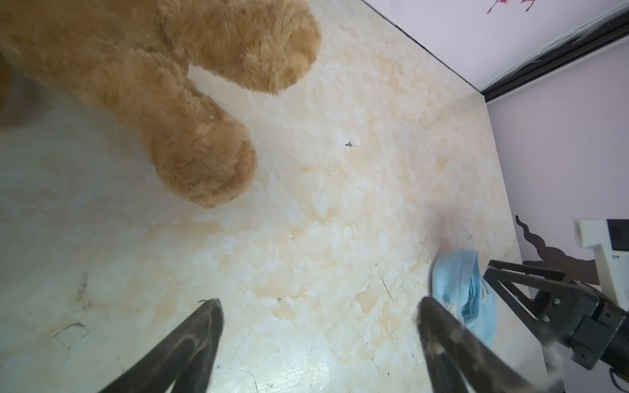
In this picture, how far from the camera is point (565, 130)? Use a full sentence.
The distance from the camera to point (565, 130) is 22.7in.
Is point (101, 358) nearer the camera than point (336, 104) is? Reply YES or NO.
YES
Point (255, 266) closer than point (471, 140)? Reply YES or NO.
YES
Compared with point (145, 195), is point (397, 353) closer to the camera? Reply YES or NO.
NO
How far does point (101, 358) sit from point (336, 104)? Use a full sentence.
A string stretched from point (336, 104) to point (101, 358) would measure 12.9in.
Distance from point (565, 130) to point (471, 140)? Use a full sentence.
Measured point to point, point (471, 140) and point (565, 130) are 10.4in apart.
